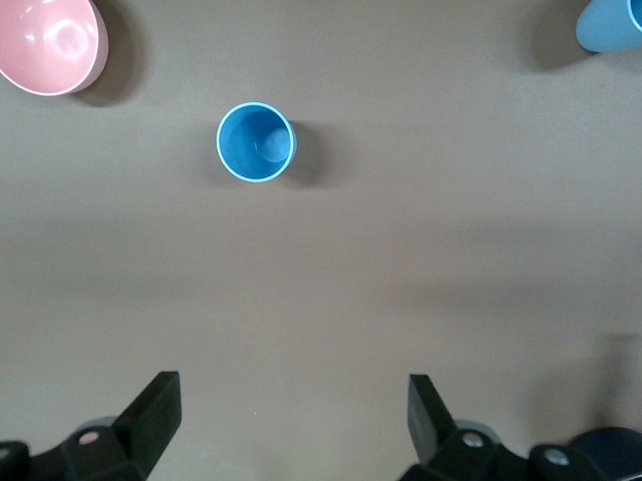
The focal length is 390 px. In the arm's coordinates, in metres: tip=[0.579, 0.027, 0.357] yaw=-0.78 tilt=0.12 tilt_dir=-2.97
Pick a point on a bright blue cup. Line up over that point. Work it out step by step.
Bright blue cup: pixel (255, 135)
Going straight down, the gripper lands at: (331, 229)
Error right in the image ≈ -0.093 m
Error up in the image ≈ 0.121 m
Image right, in the arm's axes = (cos(yaw), sin(yaw)) = (cos(-0.78), sin(-0.78)) = (0.711, -0.703)
Image up, in the arm's axes = (-sin(yaw), cos(yaw)) = (0.703, 0.711)
Move = error right * image right + error up * image up = -0.093 * (0.711, -0.703) + 0.121 * (0.703, 0.711) = (0.019, 0.151) m
Target = tip + move = (0.579, 0.027) + (0.019, 0.151) = (0.598, 0.178) m
Distance to move = sqrt(0.019^2 + 0.151^2) = 0.152 m
Lined up before moving (within 0.02 m)? 0.152 >= 0.02, so no
